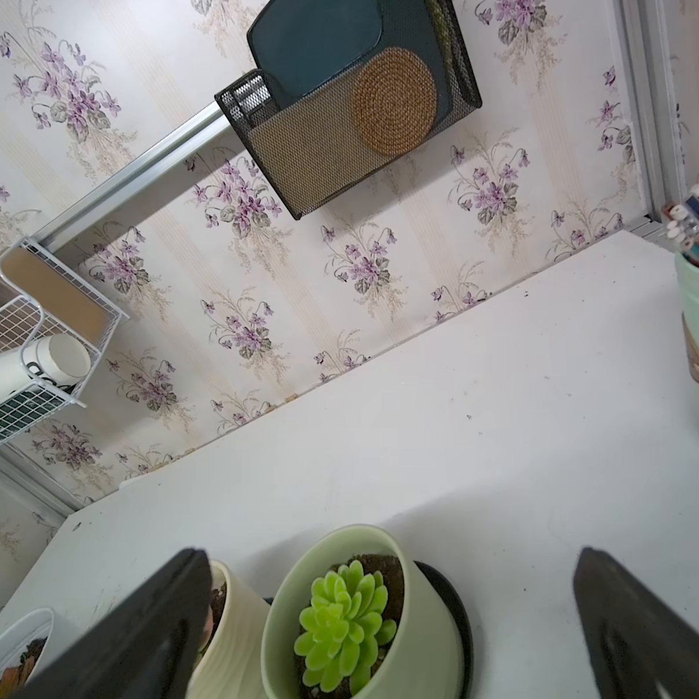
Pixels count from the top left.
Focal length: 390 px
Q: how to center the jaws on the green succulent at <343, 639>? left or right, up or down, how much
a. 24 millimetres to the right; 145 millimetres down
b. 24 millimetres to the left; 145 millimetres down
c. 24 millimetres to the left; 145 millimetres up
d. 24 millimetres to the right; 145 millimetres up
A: b. 24 millimetres to the left; 145 millimetres down
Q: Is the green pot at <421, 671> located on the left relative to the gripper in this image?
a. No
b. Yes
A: a. No
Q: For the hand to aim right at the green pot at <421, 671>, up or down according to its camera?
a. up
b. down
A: b. down
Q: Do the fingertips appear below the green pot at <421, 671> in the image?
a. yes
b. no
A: b. no
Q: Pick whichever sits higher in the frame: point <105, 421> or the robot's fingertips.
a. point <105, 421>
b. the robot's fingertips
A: a. point <105, 421>
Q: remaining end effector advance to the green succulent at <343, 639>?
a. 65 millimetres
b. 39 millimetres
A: a. 65 millimetres
